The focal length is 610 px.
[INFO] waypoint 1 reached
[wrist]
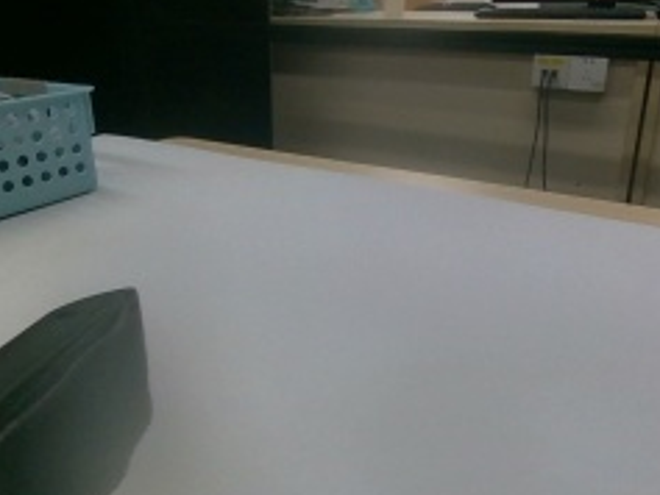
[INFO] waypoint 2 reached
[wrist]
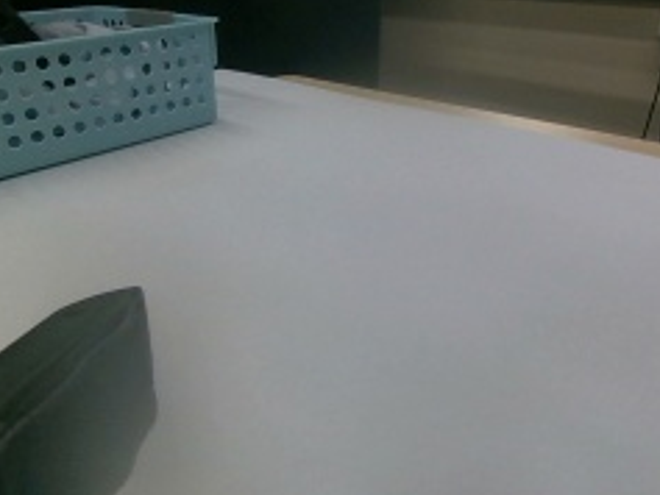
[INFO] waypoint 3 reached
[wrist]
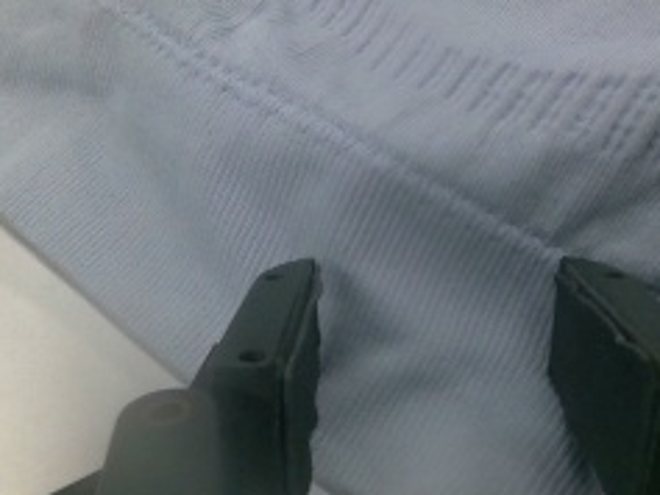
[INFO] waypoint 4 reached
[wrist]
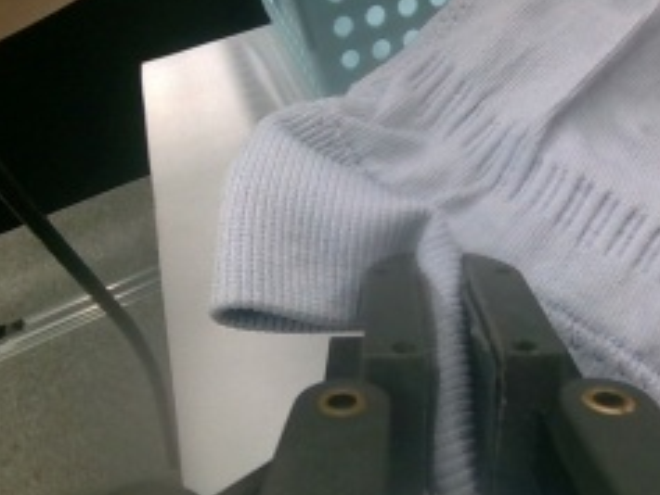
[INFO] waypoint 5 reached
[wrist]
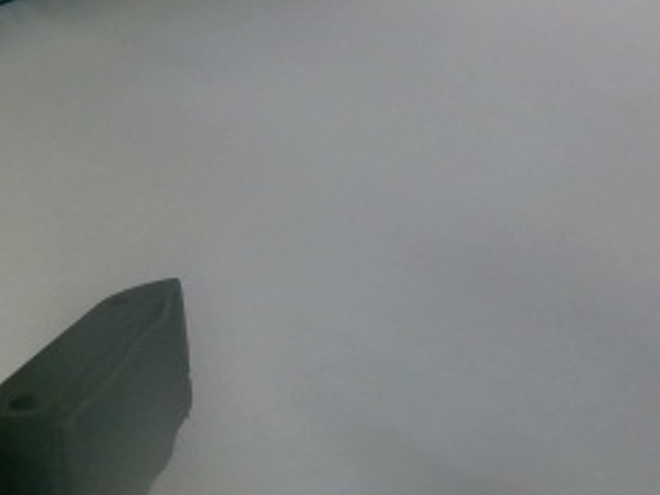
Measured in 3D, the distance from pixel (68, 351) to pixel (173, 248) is 14.0 cm.
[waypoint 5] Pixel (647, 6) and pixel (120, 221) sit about 25.9 cm from each other.
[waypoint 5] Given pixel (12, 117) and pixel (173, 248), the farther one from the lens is pixel (12, 117).
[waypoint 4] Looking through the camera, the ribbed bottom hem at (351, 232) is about 14.3 cm away.
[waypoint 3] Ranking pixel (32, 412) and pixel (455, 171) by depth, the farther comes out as pixel (32, 412).
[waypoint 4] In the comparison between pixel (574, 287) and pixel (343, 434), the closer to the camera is pixel (343, 434).
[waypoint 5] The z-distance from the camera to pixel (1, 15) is 37.2 cm.
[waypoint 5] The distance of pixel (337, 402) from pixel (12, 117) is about 21.7 cm.
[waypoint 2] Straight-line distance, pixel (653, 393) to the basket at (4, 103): 41.1 cm.
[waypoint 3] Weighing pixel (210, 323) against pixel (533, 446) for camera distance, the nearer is pixel (533, 446).
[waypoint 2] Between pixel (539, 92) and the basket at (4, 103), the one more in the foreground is the basket at (4, 103).
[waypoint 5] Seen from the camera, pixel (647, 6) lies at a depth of 28.3 cm.
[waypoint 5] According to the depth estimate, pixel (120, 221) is 22.7 cm from the camera.
